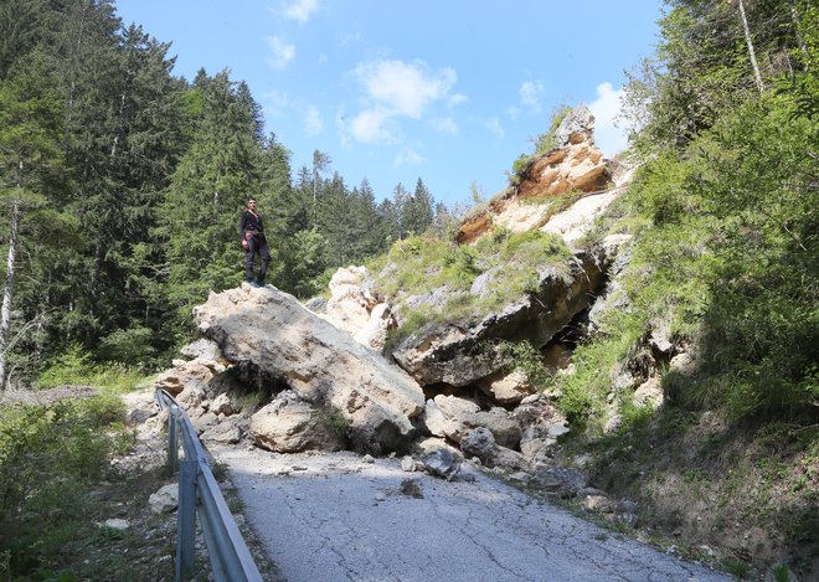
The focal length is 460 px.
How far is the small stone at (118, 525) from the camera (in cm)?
468.8
